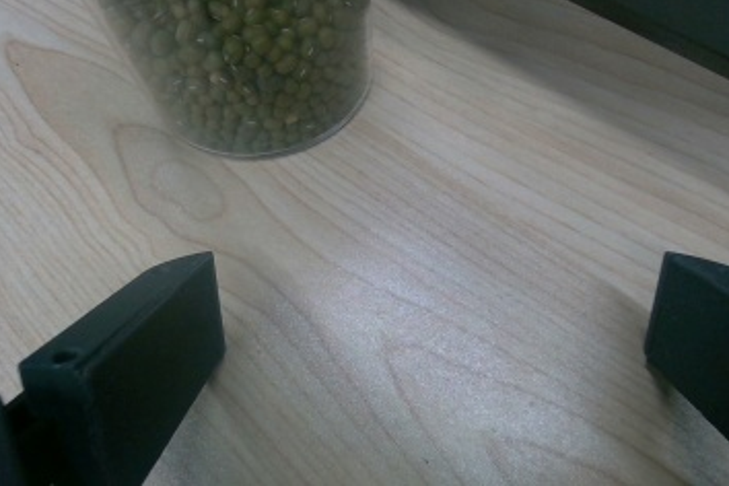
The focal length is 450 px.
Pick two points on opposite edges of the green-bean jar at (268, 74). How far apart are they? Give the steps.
Actual size: about 5.2 cm
Edge pixels: (141, 74), (367, 74)
Size in pixels = 367 - 141 = 226 px
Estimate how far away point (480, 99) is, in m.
0.121
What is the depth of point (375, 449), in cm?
8.2
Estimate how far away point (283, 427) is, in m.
0.084
